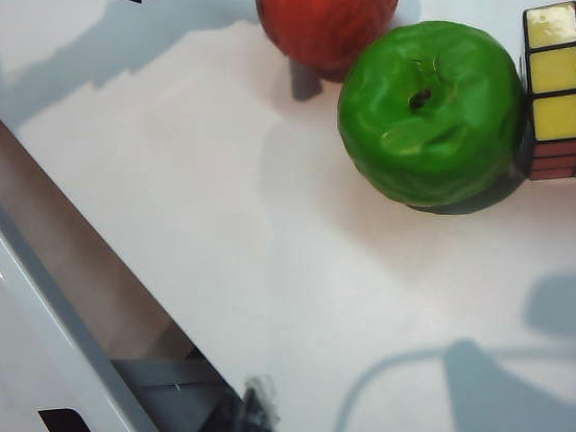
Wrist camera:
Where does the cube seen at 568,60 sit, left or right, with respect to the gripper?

Looks like right.

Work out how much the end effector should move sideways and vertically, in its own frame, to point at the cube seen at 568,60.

Shift 11.2 centimeters to the right and 3.7 centimeters up.

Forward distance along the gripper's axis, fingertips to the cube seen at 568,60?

Close to 12.3 centimeters.

